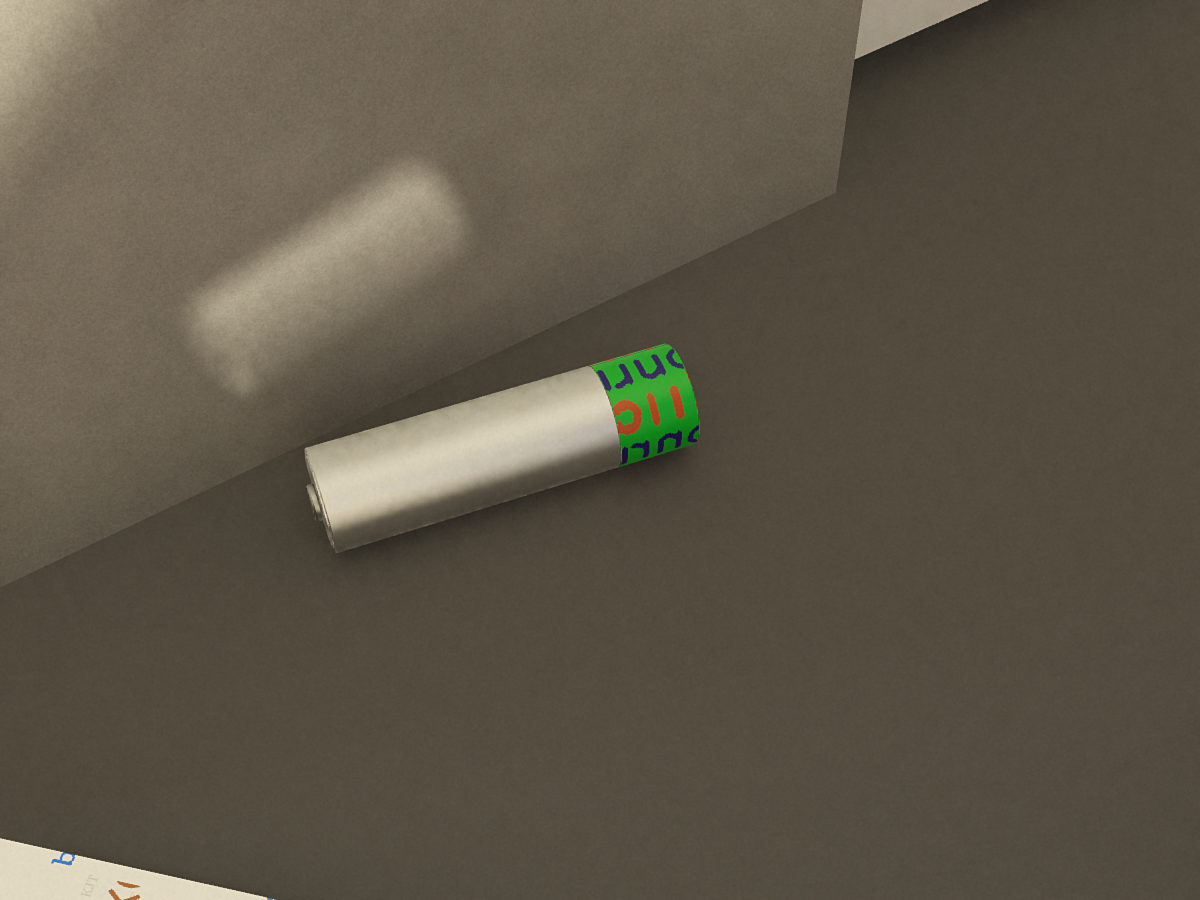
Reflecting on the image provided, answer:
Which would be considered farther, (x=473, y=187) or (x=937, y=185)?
(x=937, y=185)

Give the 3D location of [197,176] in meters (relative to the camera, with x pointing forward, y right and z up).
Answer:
(0.238, -0.058, 0.040)

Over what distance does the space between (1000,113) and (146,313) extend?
0.611 ft

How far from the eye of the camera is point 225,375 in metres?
0.270

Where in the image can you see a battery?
(501, 446)

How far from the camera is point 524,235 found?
0.942 feet

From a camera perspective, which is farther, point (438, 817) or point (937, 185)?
point (937, 185)

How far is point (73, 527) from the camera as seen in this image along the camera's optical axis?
275 millimetres

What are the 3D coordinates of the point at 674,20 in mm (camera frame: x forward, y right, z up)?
(271, 12, 71)

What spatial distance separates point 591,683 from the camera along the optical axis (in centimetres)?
26.3

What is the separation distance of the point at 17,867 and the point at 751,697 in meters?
0.111

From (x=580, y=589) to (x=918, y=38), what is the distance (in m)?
0.160

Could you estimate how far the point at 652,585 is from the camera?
0.274 meters

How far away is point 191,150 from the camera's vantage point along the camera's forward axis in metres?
0.234

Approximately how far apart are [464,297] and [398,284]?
1.6 cm

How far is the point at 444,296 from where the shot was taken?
0.287m

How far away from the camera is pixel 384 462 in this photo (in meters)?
0.268

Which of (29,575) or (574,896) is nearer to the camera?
(574,896)
